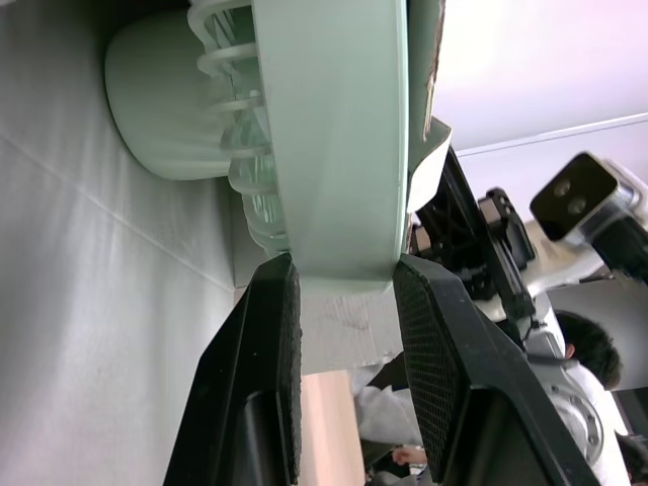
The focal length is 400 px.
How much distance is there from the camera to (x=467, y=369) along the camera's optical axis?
59 millimetres

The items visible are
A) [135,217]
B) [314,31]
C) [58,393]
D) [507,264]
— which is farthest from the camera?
[507,264]

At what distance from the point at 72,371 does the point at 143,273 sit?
1.68 inches

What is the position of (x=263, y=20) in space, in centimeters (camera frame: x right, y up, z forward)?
(-1.0, 3.5, 6.3)

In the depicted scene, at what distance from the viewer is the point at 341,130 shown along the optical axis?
71 mm

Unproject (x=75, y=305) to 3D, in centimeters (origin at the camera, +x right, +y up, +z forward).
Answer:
(-6.4, -1.7, 10.1)

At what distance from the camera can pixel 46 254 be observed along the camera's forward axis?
0.095 meters

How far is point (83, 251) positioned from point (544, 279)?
0.210 meters

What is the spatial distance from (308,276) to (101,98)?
91mm

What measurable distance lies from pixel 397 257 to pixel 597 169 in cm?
17.3

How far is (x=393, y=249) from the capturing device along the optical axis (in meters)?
0.089

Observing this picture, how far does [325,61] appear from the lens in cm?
6.5

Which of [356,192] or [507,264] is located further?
[507,264]

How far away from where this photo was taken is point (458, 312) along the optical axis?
6.9 cm

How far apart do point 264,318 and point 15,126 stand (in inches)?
2.99

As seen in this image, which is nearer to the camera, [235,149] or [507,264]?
[235,149]

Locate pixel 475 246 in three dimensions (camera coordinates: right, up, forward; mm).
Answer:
(82, -3, 219)

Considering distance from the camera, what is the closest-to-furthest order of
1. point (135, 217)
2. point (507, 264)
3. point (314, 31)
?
1. point (314, 31)
2. point (135, 217)
3. point (507, 264)

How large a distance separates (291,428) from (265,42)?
0.062 m

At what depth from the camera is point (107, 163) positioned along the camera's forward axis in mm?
124

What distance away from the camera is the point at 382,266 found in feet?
0.306

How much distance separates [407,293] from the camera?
8.4 centimetres
